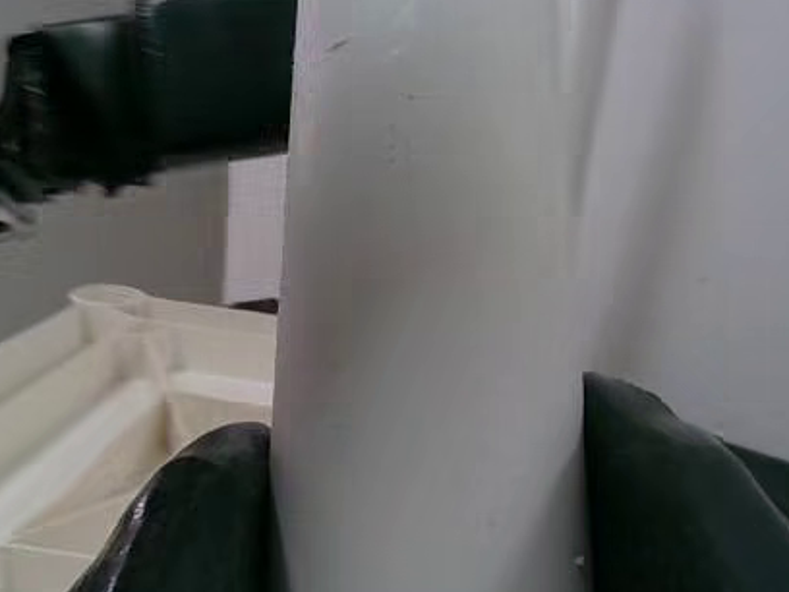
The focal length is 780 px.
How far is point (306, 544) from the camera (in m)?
0.074
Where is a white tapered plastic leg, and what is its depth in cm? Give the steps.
Position in the image: (426, 399)
Edges: (278, 372), (578, 370)
Apparent size = √((578 − 278)² + (372 − 370)²) = 300 px
Physical size ≈ 3.1 cm
Distance = focal length × physical size / apparent size = 780 × 3.1 / 300 = 8.1 cm
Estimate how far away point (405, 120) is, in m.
0.080
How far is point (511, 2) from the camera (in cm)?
8.2
